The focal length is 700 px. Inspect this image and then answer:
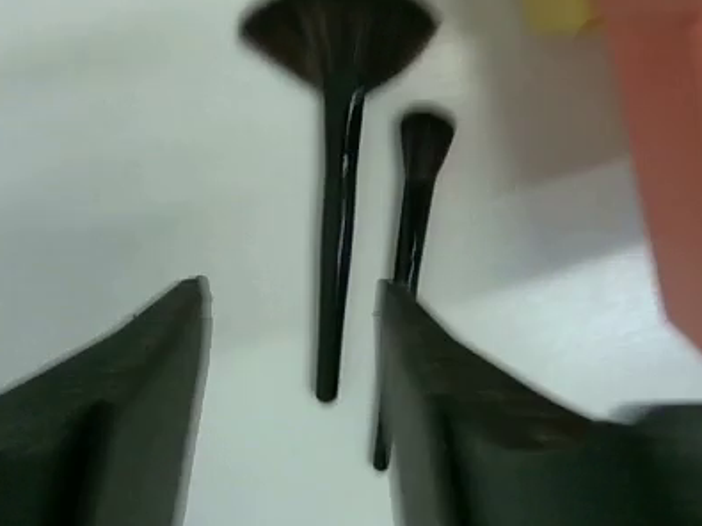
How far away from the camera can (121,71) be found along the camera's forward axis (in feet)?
0.95

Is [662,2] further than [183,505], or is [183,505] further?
[183,505]

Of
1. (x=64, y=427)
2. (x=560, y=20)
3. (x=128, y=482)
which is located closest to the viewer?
(x=64, y=427)

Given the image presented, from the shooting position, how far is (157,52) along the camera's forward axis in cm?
28.9

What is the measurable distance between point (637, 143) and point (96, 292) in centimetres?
23.4

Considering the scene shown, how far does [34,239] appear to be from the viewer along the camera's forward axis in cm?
30.9

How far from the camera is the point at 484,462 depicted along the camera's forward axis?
6.2 centimetres

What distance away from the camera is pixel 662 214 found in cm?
21.2

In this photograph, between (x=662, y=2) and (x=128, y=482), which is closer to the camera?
(x=128, y=482)

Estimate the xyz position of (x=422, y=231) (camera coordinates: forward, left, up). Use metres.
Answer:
(0.311, -0.031, 0.014)

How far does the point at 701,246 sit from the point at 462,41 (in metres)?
0.14

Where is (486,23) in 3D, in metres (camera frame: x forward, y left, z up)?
(0.291, -0.057, 0.102)

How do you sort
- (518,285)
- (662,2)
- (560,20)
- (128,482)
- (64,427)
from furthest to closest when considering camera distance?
(518,285) > (560,20) > (662,2) > (128,482) > (64,427)

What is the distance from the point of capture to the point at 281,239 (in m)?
0.31

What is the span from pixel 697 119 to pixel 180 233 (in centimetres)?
21.4

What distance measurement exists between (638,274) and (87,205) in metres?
0.25

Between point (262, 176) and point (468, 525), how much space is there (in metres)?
0.25

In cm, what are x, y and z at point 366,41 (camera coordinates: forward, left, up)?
(28.4, -0.7, 9.2)

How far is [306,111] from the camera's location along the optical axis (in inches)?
11.73

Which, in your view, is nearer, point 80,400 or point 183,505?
point 80,400

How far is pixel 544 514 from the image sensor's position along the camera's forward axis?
53 mm

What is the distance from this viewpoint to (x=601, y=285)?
32.5 centimetres

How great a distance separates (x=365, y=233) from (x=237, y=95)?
0.273 feet
